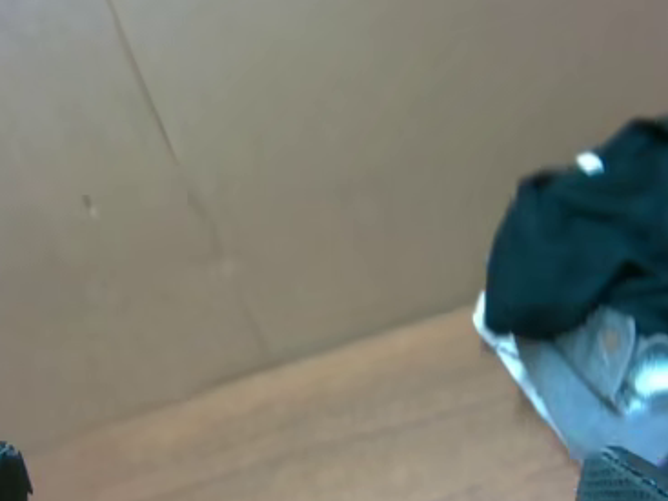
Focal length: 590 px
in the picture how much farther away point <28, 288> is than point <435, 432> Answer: around 139 millimetres
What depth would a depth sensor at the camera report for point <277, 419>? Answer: around 571 millimetres
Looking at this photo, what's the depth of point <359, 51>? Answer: around 563 millimetres
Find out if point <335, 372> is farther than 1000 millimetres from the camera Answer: nope
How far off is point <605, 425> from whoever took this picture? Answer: around 369 millimetres
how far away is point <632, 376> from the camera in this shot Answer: around 371 millimetres
